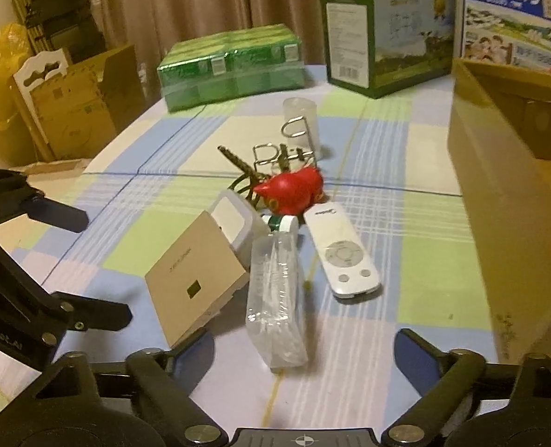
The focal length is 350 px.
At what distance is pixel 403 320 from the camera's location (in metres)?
0.247

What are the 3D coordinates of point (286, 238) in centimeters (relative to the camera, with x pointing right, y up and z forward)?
(0.8, -1.1, 26.1)

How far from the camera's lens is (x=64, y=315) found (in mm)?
145

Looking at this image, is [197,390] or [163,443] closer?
[163,443]

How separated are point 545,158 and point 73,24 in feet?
7.096

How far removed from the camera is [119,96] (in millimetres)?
1163

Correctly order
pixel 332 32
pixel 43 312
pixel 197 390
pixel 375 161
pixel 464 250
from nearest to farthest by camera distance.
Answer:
pixel 43 312 → pixel 197 390 → pixel 464 250 → pixel 375 161 → pixel 332 32

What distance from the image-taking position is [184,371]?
0.094 m

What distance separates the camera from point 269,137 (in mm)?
500

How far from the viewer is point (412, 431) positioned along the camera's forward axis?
0.173 ft

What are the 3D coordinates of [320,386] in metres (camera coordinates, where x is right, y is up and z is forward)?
(0.029, -0.111, 0.217)

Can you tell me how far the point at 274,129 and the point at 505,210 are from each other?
372 mm

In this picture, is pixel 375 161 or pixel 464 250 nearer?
pixel 464 250

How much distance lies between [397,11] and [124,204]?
52.1 centimetres

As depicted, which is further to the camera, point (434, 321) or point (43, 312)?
point (434, 321)

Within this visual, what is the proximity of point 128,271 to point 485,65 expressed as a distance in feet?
1.527

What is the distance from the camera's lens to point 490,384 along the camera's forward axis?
2.72 inches

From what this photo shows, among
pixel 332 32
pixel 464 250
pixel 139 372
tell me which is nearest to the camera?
pixel 139 372

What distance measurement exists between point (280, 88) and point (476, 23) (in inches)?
16.36

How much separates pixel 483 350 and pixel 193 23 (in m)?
1.812

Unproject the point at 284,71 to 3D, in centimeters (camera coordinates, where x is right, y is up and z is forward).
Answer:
(1.2, 28.3, 60.4)

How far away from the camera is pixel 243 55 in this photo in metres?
0.576

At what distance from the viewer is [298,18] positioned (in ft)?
4.487
